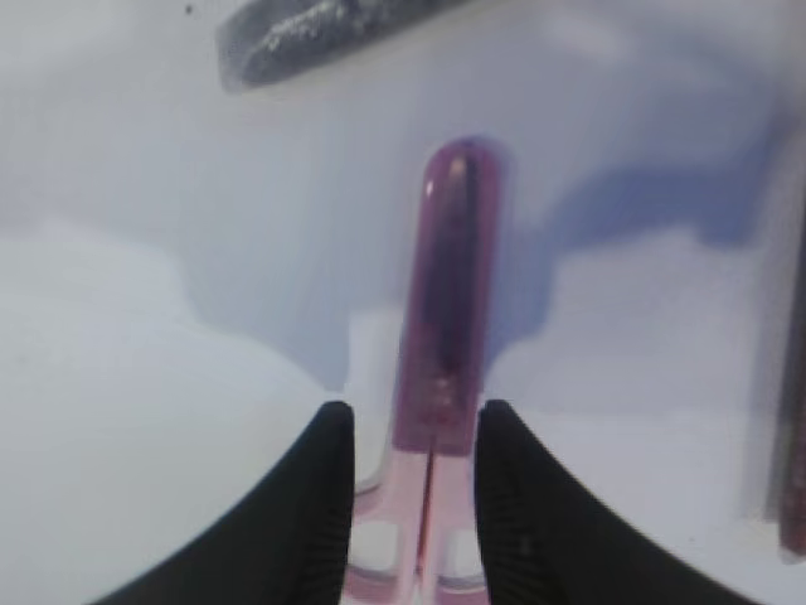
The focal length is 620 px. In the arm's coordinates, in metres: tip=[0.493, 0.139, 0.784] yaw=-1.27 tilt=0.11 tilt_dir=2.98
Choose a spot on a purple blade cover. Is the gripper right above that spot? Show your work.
Purple blade cover: at (447, 277)
Where the gripper would land: (418, 390)
Offset right in the picture ≈ 0.005 m
Offset up in the picture ≈ 0.027 m
Picture right, in the arm's axes = (cos(yaw), sin(yaw)) = (cos(-1.27), sin(-1.27)) = (0.296, -0.955)
Picture up, in the arm's axes = (-sin(yaw), cos(yaw)) = (0.955, 0.296)
Move = offset right × picture right + offset up × picture up = 0.005 × (0.296, -0.955) + 0.027 × (0.955, 0.296) = (0.027, 0.003) m
Target = tip + move = (0.493, 0.139) + (0.027, 0.003) = (0.520, 0.142) m
Distance to move = √(0.027² + 0.003²) = 0.027 m
Lined up (within 0.02 m)? 0.027 ≥ 0.02, so no
